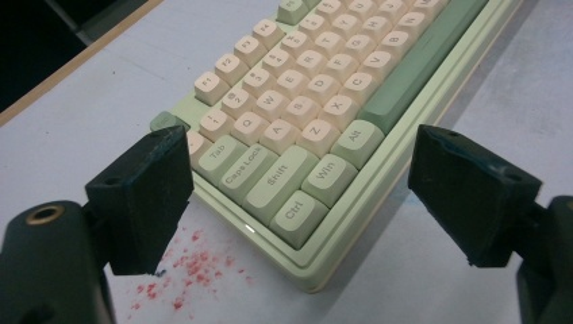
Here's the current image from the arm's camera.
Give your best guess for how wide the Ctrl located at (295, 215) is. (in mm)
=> 22 millimetres
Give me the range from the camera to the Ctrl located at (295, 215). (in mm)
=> 127 millimetres
